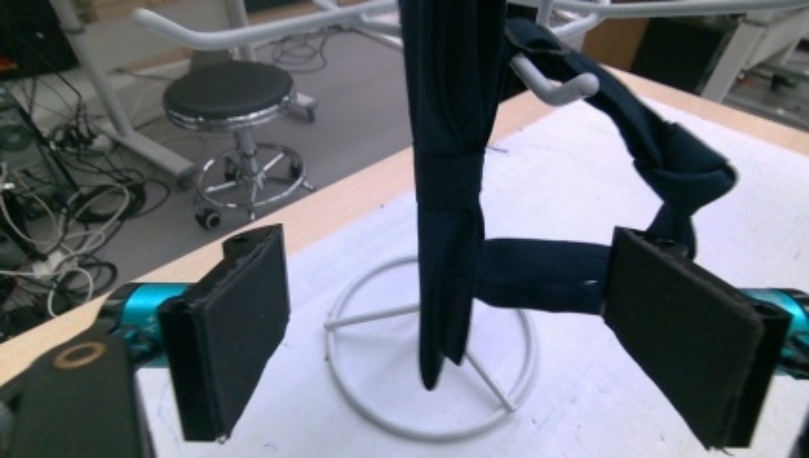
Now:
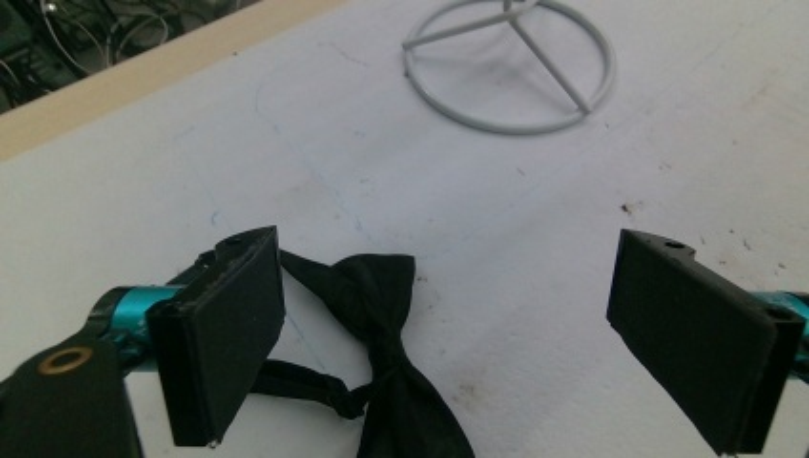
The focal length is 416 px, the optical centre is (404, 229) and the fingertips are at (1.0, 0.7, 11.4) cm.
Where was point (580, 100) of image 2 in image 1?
[502, 396]
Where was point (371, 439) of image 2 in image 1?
out of view
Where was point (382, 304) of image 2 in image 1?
out of view
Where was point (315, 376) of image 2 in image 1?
out of view
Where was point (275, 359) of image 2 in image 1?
out of view
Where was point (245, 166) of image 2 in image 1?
out of view
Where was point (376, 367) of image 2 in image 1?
out of view
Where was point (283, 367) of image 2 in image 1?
out of view
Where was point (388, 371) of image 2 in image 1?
out of view
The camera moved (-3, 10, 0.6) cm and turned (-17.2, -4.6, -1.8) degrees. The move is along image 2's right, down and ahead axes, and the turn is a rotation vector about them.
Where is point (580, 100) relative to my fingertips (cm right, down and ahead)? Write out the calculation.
Match in image 1: (502, 396)
Lens distortion: small
Without the rotation = (502, 396) rotated by (17.2, 4.6, 1.8) degrees = (527, 268)
Shift in y = 268 − 100 = 168 px
Pixels from centre = 268 − 229 = 39 px
Depth = (focal length × move down − pixels from centre × move ahead) / shift = (416 × 10 − 39 × 0.6) / 168 = (4160 − 23.4) / 168 = 4136.6 / 168 = 24.6 cm
Right of the camera = (x − centre x) × depth / focal length = (580 − 404) × 24.6 / 416 = 10.4 cm
Down from the camera = (y − centre y) × depth / focal length = (100 − 229) × 24.6 / 416 = -7.6 cm
Offset = (right, down, depth) − fingertips = (10.4, -7.6, 24.6) − (1.0, 0.7, 11.4) = (9.4, -8.3, 13.2) cm
Would closing now pinch that exact spot? no
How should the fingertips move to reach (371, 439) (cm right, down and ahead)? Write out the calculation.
Match in image 1: out of view, so can't triangulate
Estimated depth ≈ 15.8 cm
Right of the camera = (x − centre x) × depth / focal length = (371 − 404) × 15.8 / 416 = -1.3 cm
Down from the camera = (y − centre y) × depth / focal length = (439 − 229) × 15.8 / 416 = 8.0 cm
Offset = (right, down, depth) − fingertips = (-1.3, 8.0, 15.8) − (1.0, 0.7, 11.4) = (-2.3, 7.3, 4.4) cm
Would closing now pinch that exact spot? no
